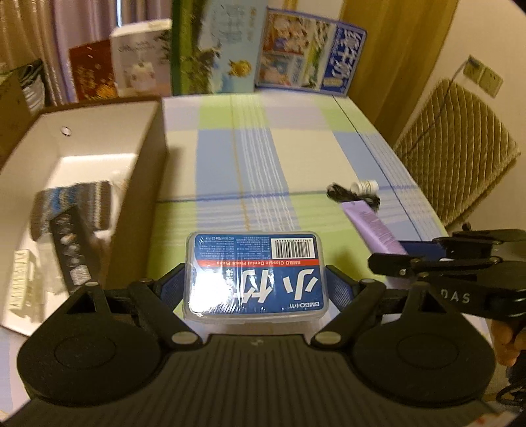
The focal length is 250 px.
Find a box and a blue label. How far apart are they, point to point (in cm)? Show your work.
Box: at (139, 45), depth ~ 39.3 cm
Blue label: at (240, 273), depth ~ 12.9 cm
Difference in the image plane ~ 45.2 cm
Depth difference = 39.3 - 12.9 = 26.4 cm
Straight-line distance = sqrt(difference in the image plane**2 + depth difference**2) = sqrt(45.2**2 + 26.4**2) = 52.3 cm
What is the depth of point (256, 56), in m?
0.49
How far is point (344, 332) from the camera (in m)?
0.06
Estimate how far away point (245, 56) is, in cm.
48.6
